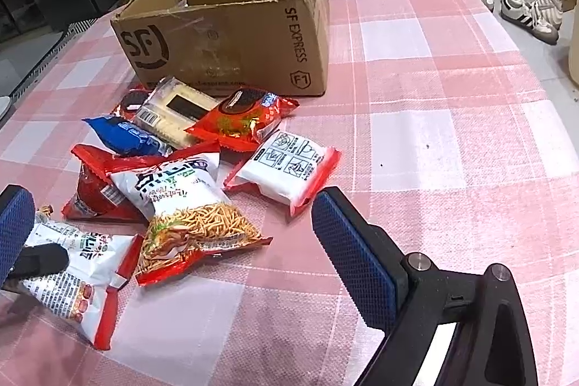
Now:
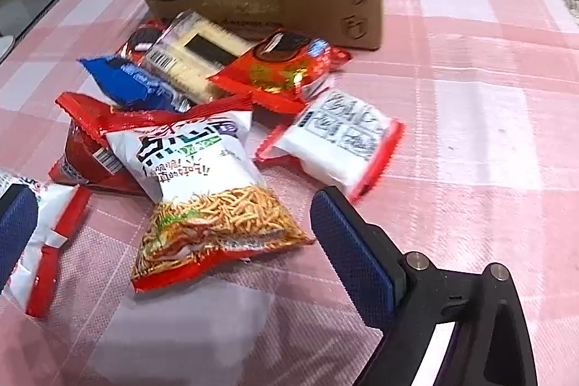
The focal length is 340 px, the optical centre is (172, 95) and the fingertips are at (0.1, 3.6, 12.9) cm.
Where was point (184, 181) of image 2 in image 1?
[170, 200]
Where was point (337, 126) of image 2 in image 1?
[282, 157]
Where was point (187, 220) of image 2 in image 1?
[173, 227]
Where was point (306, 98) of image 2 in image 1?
[259, 139]
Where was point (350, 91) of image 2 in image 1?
[297, 130]
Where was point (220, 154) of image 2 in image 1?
[194, 182]
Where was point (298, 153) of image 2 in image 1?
[255, 180]
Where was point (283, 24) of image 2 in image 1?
[244, 82]
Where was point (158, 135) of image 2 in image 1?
[150, 172]
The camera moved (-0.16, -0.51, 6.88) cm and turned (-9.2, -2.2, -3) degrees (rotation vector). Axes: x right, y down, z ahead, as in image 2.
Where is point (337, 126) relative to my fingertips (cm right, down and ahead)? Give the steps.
Same point in image 1: (282, 157)
Lens distortion: too large to triangulate
Depth by eye ~ 17.2 cm
Right of the camera ~ 9.1 cm
Down from the camera ~ 1.7 cm
From the fingertips = (right, down, depth) - fingertips = (9.1, 1.7, 17.2) - (0.1, 3.6, 12.9) = (9.0, -1.9, 4.3) cm
Would closing now pinch that exact spot? no
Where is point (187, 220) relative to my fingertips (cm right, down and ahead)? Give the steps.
Same point in image 1: (173, 227)
Lens distortion: small
With the camera's turn undone = (173, 227) rotated by (9.2, 2.2, 3) degrees = (181, 168)
Shift in y = 168 - 220 = -52 px
Pixels from centre = 168 - 95 = 73 px
Depth = (focal length * move down - pixels from centre * move ahead) / shift = (340 * (-0.51) - 73 * 6.88) / (-52) = (-173.4 - 502.24) / (-52) = -675.64 / (-52) = 13.0 cm
Right of the camera ~ 0.6 cm
Down from the camera ~ 5.0 cm
From the fingertips = (right, down, depth) - fingertips = (0.6, 5.0, 13.0) - (0.1, 3.6, 12.9) = (0.5, 1.4, 0.1) cm
Would closing now pinch that exact spot? maybe
